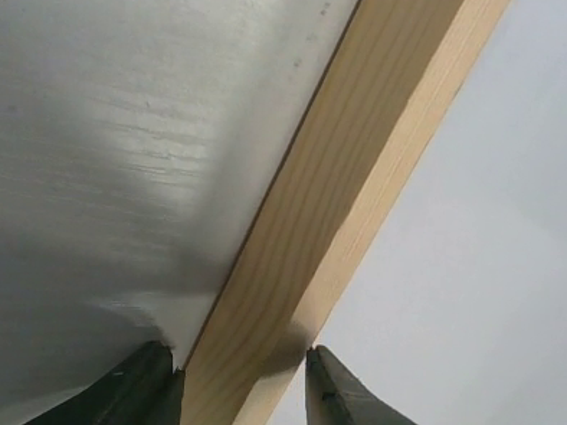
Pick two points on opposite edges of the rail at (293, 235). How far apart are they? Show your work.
True size ≈ 2.5 cm
Edge pixels: (258, 215), (355, 271)
Size in the image = √((355 − 258)² + (271 − 215)²) = 112 px
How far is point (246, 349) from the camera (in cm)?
14.5
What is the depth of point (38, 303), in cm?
11.7
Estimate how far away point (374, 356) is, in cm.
22.8
